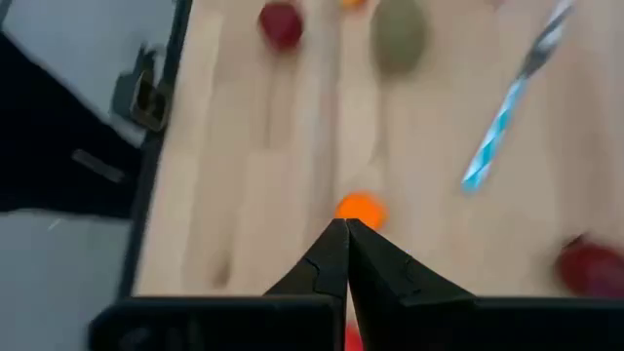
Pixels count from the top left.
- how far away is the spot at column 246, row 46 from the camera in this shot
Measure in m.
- about 0.352 m
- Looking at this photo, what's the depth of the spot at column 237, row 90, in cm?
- about 33.7 cm
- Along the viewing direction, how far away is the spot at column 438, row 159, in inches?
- about 11.3 in
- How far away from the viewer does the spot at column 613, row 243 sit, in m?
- about 0.251 m
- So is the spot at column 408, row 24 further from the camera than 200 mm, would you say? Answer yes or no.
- yes
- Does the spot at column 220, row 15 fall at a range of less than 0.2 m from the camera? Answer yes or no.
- no
